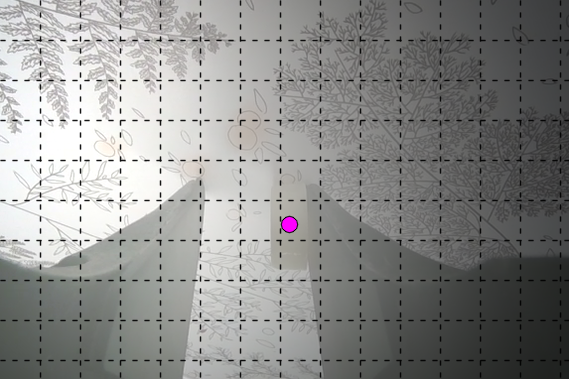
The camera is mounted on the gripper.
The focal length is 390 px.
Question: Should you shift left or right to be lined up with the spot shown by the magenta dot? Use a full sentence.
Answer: The lateral correction needed for the spot shown by the magenta dot is to the right.

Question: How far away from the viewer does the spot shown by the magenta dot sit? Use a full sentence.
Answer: Measured from the camera, the spot shown by the magenta dot is 13.9 centimeters away.

